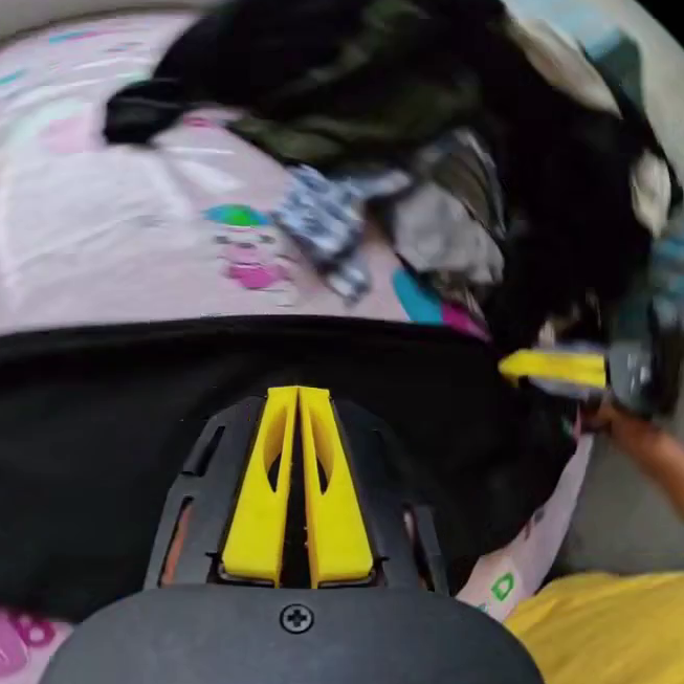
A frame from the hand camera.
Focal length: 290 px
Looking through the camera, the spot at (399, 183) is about 45.2 cm away.
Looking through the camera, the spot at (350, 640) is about 3.5 cm away.
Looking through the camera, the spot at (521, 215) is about 49.4 cm away.
